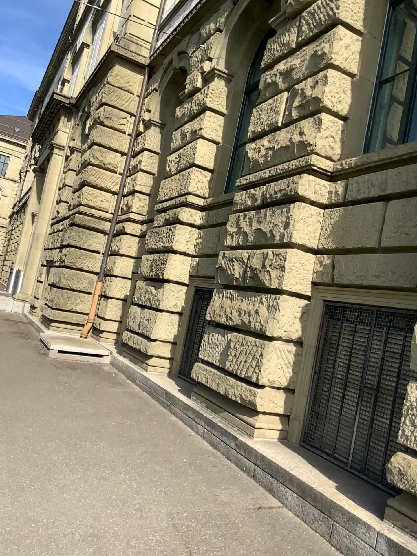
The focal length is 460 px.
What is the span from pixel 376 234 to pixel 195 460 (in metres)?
2.71

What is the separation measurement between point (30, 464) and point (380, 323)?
3258 millimetres

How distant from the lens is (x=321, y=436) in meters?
4.77

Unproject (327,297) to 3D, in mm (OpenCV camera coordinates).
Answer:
(1271, 270, 4895)

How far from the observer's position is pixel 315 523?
138 inches

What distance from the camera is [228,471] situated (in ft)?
13.8

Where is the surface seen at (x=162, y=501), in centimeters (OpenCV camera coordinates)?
(-34, 172, 347)

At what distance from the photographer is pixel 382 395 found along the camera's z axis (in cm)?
419

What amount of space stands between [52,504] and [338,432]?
2741mm

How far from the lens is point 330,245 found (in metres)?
4.93

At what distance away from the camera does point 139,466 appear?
3943mm

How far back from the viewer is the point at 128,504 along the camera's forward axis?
131 inches

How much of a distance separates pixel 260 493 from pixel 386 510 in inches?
42.5

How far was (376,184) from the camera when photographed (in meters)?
4.50

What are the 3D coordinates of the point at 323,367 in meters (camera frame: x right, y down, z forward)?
(1.25, 1.02, 4.98)

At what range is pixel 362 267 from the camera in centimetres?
445
